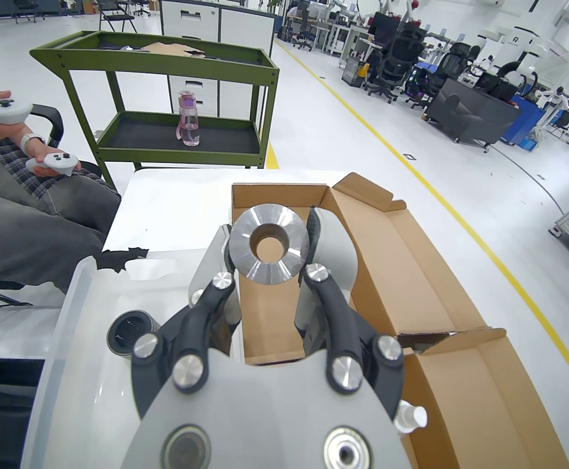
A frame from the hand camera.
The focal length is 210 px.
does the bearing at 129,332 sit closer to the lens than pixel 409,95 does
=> yep
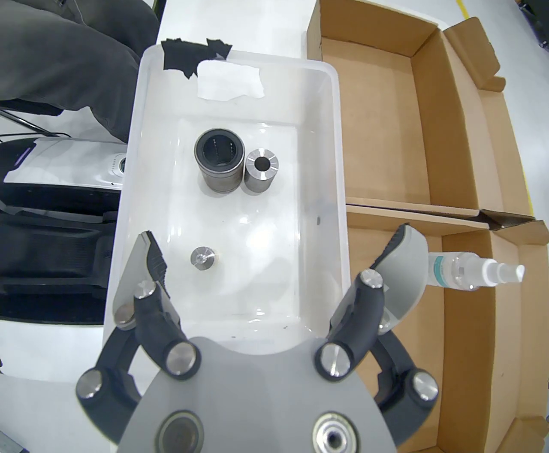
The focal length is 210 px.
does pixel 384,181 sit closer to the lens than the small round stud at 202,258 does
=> nope
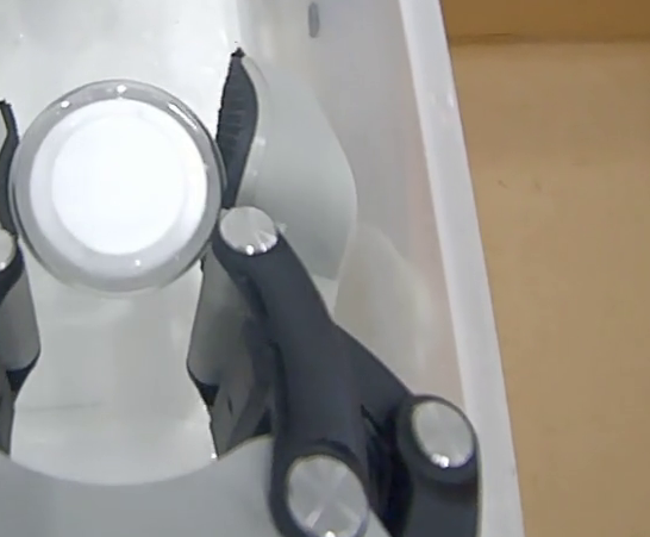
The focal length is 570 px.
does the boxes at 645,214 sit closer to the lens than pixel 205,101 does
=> nope
